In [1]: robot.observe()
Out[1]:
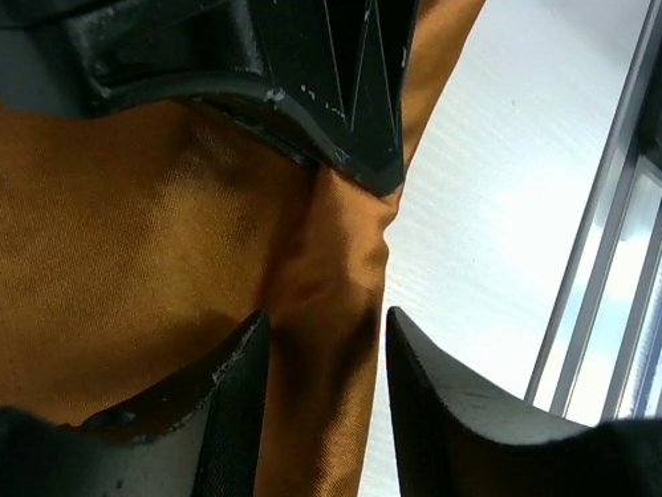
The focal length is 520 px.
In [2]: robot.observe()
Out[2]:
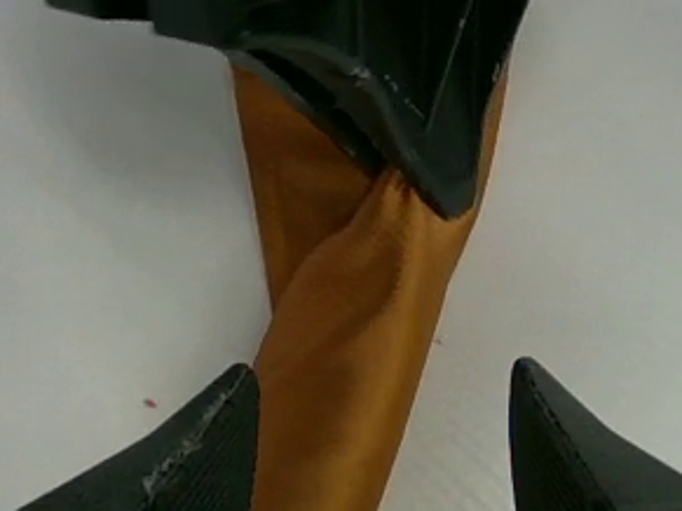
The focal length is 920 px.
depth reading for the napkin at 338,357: 23.7 cm
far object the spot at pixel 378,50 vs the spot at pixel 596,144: the spot at pixel 596,144
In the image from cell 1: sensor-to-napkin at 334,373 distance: 14.9 cm
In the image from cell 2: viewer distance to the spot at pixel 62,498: 9.4 cm
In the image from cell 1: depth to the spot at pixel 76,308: 14.1 cm
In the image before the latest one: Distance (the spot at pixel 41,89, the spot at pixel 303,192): 11.2 cm
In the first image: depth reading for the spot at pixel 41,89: 6.4 cm
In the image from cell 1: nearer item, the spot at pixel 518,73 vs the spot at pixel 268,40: the spot at pixel 268,40
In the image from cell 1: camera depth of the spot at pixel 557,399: 21.0 cm
